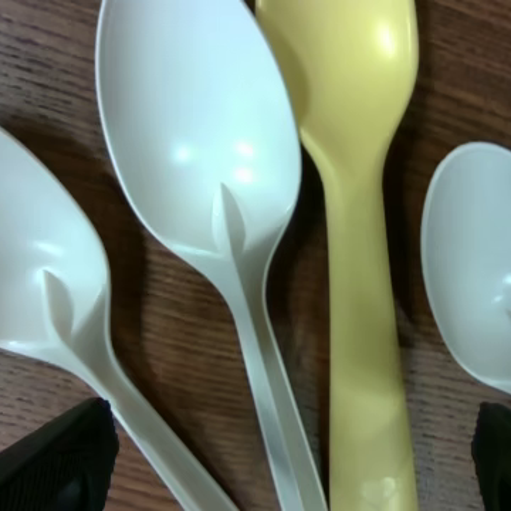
If the robot picked up the white spoon at pixel <504, 256>, it would carry it to the yellow spoon at pixel <344, 41> by moving it to the left in the frame.
Gripper direction (vertical, image) to get away from the yellow spoon at pixel <344, 41>: down.
The yellow spoon at pixel <344, 41> is the target; the vertical direction the white spoon at pixel <504, 256> needs to travel in the image is up.
